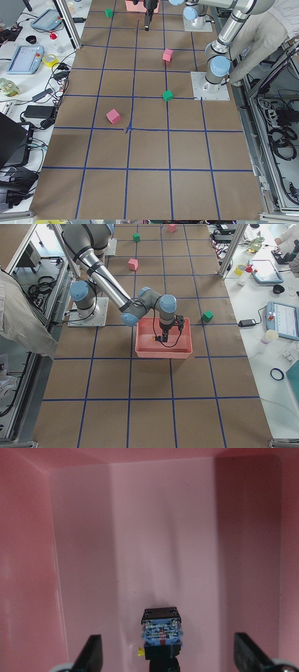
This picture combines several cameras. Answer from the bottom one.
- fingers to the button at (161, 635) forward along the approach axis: 0.026 m
